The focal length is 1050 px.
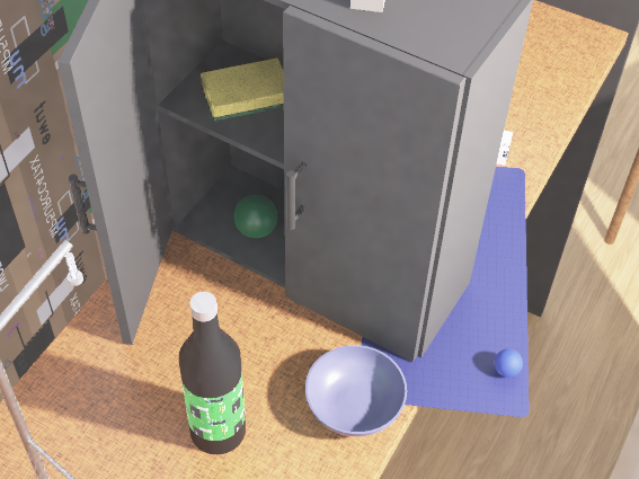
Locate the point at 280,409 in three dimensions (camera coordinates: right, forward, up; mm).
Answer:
(-55, 1446, -235)

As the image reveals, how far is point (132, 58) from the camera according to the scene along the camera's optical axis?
1.293 metres

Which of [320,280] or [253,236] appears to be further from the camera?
[253,236]

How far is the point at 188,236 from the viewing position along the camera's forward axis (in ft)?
5.324

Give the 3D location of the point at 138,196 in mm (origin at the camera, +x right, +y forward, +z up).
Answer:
(-245, 1414, 58)

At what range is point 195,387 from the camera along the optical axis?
4.166 feet

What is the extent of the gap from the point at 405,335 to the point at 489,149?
303 millimetres

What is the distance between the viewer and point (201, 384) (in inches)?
49.63

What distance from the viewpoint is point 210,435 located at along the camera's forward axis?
1.360 meters

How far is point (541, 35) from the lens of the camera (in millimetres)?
1946

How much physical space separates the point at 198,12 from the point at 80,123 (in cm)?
33.2

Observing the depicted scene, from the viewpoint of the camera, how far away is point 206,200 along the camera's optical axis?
5.466 ft

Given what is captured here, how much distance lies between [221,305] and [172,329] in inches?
3.16

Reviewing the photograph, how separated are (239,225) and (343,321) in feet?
0.719

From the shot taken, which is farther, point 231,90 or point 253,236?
point 253,236

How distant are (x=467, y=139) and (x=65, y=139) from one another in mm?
785

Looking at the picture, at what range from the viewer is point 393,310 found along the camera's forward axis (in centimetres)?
142.8

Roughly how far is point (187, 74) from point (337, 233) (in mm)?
315

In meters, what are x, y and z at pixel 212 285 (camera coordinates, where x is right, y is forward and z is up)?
(-0.161, 1.575, -0.070)

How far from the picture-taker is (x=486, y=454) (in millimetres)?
2441
